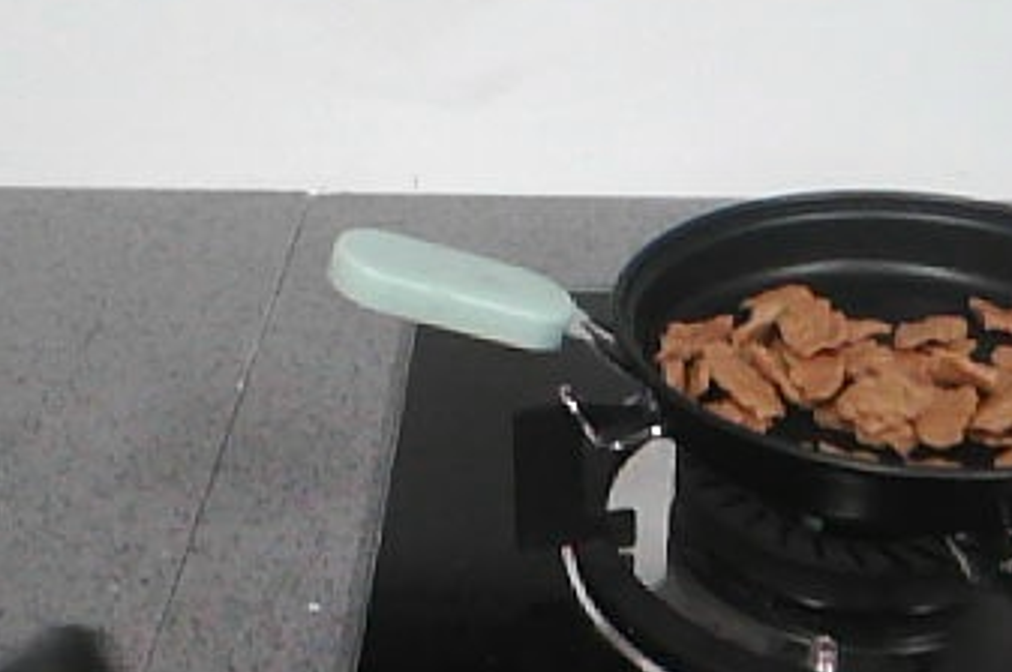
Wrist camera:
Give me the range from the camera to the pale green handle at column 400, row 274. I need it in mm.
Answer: 371 mm
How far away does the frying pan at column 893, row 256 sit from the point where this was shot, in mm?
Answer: 485 mm
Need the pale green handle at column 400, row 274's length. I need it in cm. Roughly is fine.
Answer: 7 cm
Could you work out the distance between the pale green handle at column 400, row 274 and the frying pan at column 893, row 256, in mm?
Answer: 189 mm
